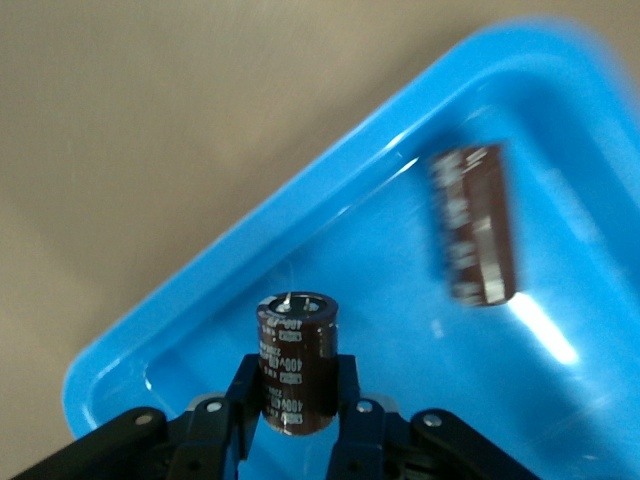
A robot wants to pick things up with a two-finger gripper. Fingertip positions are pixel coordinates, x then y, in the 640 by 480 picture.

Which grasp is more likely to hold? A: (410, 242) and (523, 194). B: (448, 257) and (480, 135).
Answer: A

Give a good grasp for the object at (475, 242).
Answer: [[411, 231], [525, 208]]

